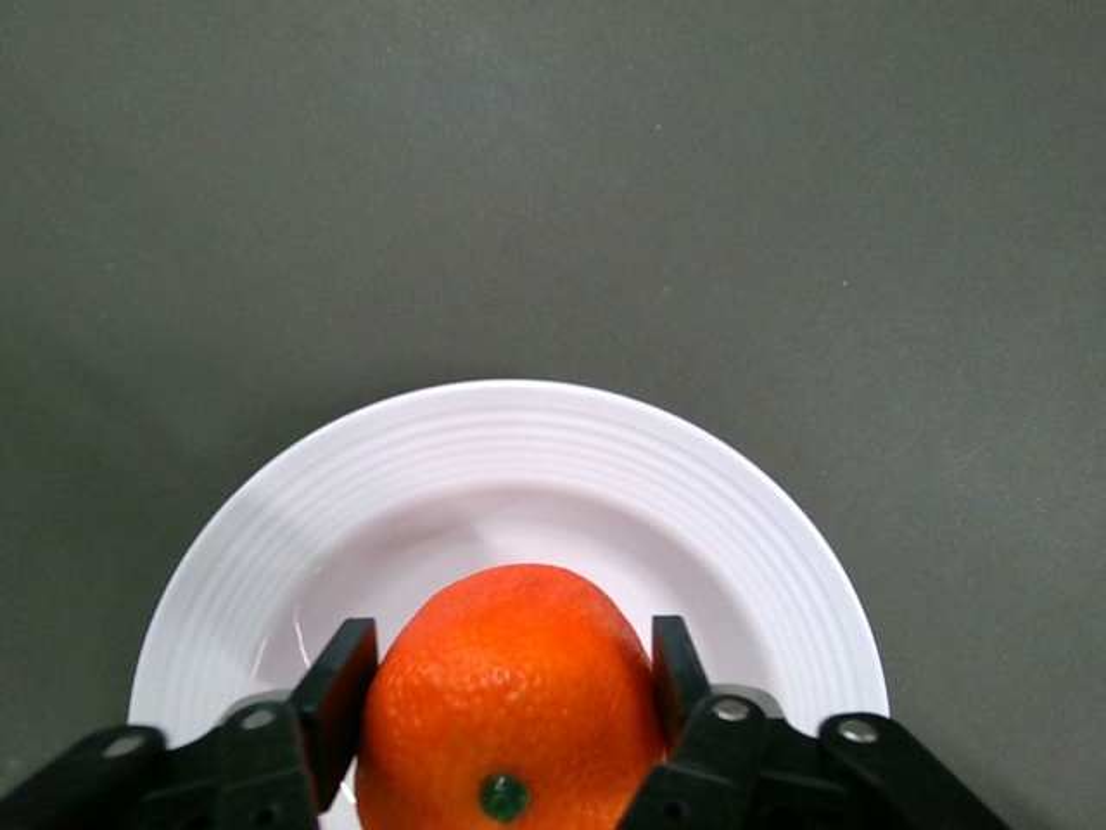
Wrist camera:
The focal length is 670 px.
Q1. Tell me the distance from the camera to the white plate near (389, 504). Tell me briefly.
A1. Depth: 193 millimeters.

